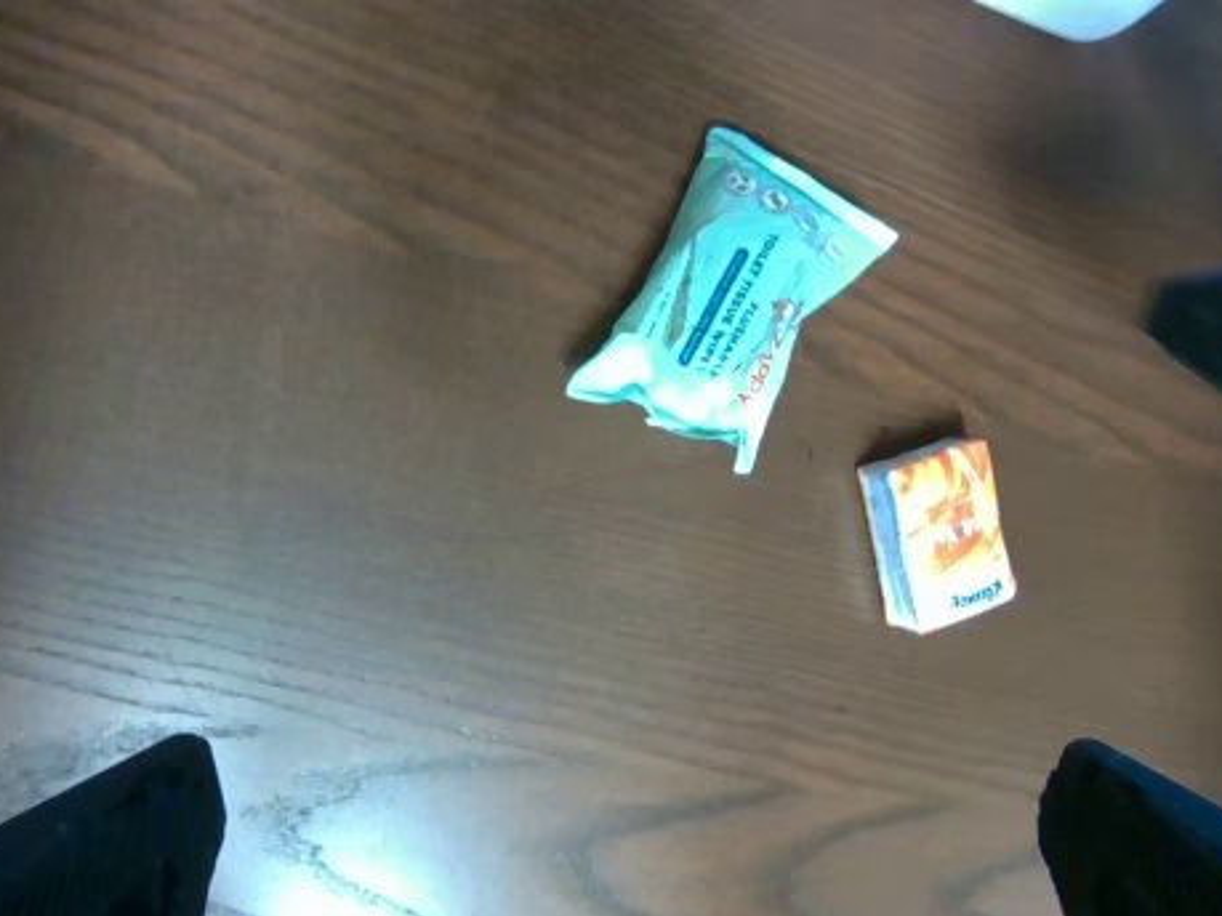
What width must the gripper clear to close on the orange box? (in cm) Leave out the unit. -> 5.3
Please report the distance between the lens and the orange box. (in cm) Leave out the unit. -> 36.2
